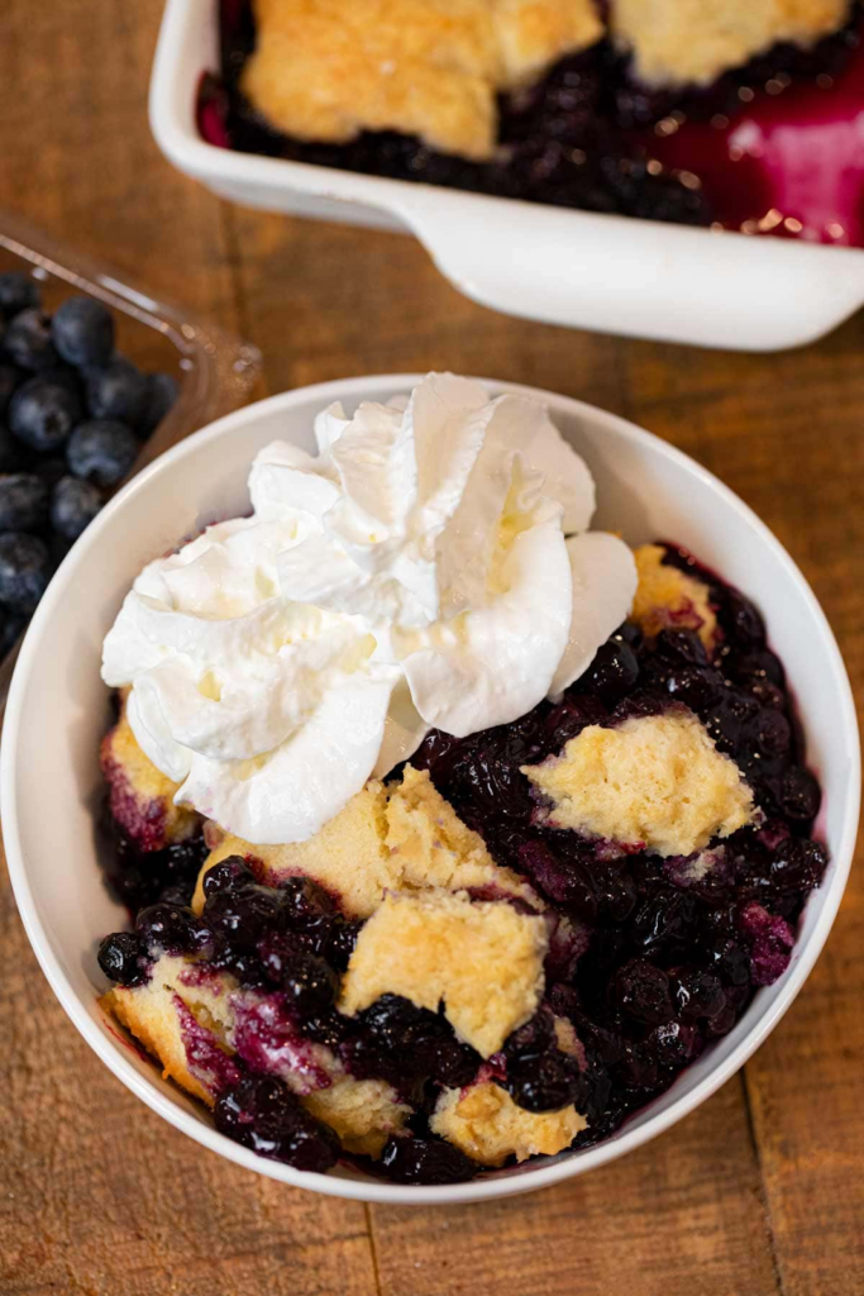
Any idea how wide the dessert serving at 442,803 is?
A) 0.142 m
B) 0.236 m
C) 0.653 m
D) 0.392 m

A)

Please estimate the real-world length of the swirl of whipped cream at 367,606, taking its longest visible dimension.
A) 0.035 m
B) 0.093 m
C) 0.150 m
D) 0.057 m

B)

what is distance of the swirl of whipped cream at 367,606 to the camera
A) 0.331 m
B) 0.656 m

A)

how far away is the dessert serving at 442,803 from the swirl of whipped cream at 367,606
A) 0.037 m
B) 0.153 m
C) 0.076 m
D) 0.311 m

A)

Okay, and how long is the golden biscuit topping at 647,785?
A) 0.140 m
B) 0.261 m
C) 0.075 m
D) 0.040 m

D)

